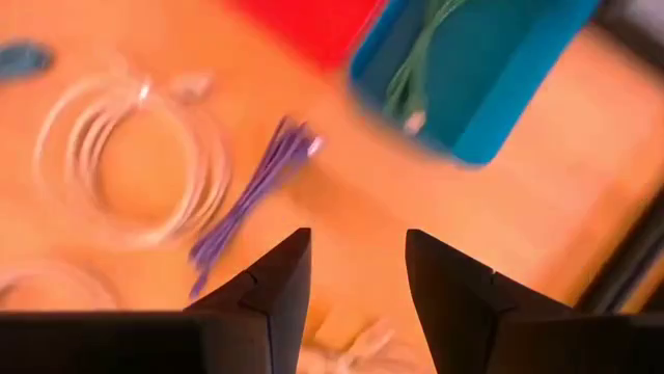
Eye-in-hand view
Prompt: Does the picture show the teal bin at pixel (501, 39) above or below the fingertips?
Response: Above.

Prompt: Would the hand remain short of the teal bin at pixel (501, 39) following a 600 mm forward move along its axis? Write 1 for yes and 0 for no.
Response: 0

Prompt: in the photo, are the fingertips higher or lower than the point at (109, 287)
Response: Higher.

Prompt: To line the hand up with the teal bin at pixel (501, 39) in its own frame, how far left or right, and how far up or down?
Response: 14.4 cm right; 7.3 cm up.

